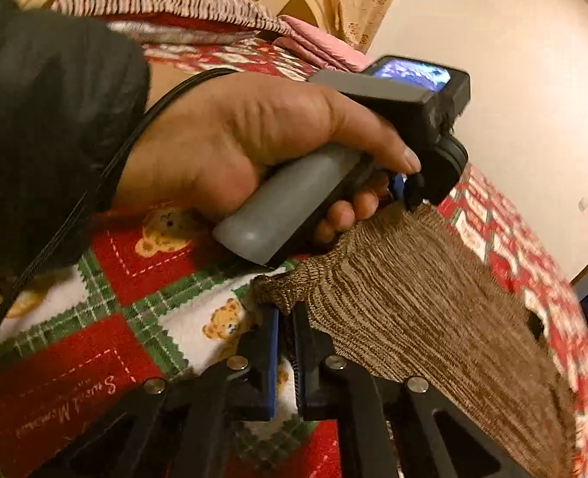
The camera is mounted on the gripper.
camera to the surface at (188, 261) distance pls about 12.7 cm
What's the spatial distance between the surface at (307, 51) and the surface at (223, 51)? about 50.7 cm
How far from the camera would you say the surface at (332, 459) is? about 8.8 cm
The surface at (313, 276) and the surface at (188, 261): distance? about 6.6 cm
